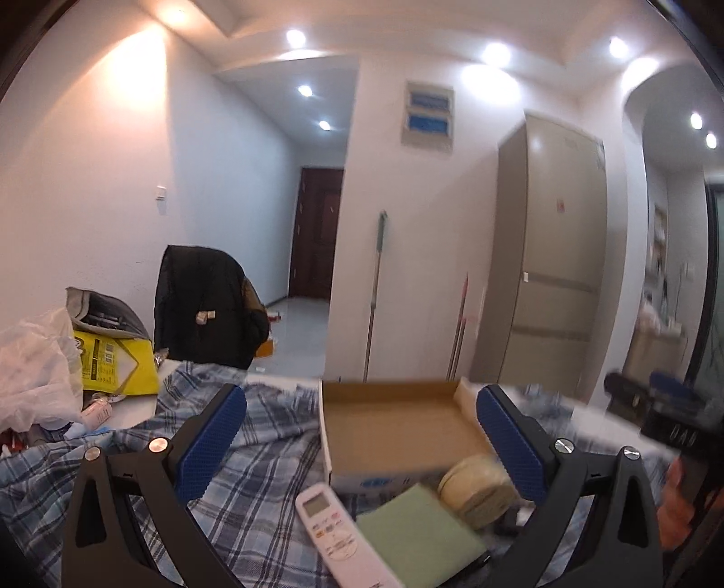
Input: How far does the camera sit from pixel (408, 79), in feet? Round it. Answer in JSON.
Output: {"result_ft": 5}
Input: How far is pixel (372, 135) from me, looking through this camera, in feet? Round it. Answer in JSON.
Output: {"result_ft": 5}
Input: Please identify which of pixel (272, 127) and the remote @ (337, 527) is nearest the camera. Answer in JSON.
Output: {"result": "remote @ (337, 527)"}
Input: What's nearer the camera in this picture, pixel (417, 87) or pixel (240, 463)? Answer in JSON.
Output: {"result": "pixel (240, 463)"}
Input: Checking: how far is pixel (382, 241) from my camera right now, in feet? Round it. Answer in JSON.
Output: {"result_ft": 5}
